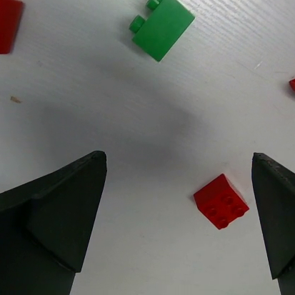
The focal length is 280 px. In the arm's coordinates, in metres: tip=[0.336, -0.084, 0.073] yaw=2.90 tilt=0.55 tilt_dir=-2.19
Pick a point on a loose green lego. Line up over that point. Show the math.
Loose green lego: at (163, 26)
Spot straight below the gripper: (162, 120)
Offset right in the image ≈ -0.003 m
Offset up in the image ≈ 0.065 m
Image right, in the arm's axes = (cos(yaw), sin(yaw)) = (cos(2.90), sin(2.90)) = (-0.971, 0.239)
Image up, in the arm's axes = (-sin(yaw), cos(yaw)) = (-0.239, -0.971)
Move = offset right * image right + offset up * image up = -0.003 * (-0.971, 0.239) + 0.065 * (-0.239, -0.971) = (-0.013, -0.064) m
Target = tip + move = (0.336, -0.084) + (-0.013, -0.064) = (0.323, -0.148) m
Length of the move = sqrt((-0.013)^2 + (-0.064)^2) = 0.065 m
Lined up to begin with (within 0.02 m)? 0.065 >= 0.02, so no
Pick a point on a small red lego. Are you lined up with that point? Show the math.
Small red lego: at (221, 200)
Spot straight below the gripper: (162, 120)
Offset right in the image ≈ 0.041 m
Offset up in the image ≈ -0.064 m
Image right, in the arm's axes = (cos(yaw), sin(yaw)) = (cos(2.90), sin(2.90)) = (-0.971, 0.239)
Image up, in the arm's axes = (-sin(yaw), cos(yaw)) = (-0.239, -0.971)
Move = offset right * image right + offset up * image up = 0.041 * (-0.971, 0.239) + (-0.064) * (-0.239, -0.971) = (-0.025, 0.072) m
Target = tip + move = (0.336, -0.084) + (-0.025, 0.072) = (0.311, -0.012) m
Length of the move = sqrt((-0.025)^2 + 0.072^2) = 0.076 m
Lined up (within 0.02 m)? 0.076 >= 0.02, so no
